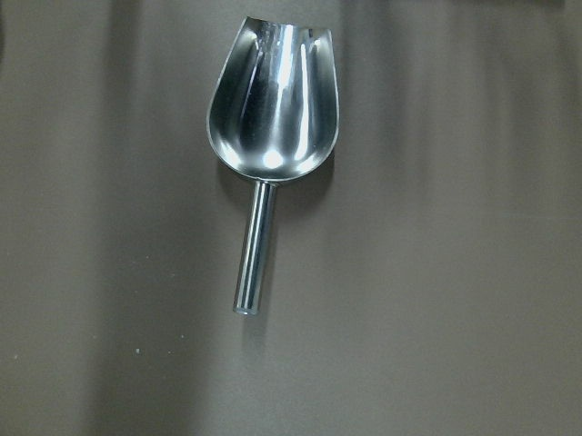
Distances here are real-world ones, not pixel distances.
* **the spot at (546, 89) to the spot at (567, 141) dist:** 5 centimetres.
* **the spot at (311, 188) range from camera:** 35 centimetres.
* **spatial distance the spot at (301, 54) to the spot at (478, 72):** 15 centimetres.
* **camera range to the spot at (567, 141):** 35 centimetres.
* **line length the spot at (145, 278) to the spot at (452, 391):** 26 centimetres.
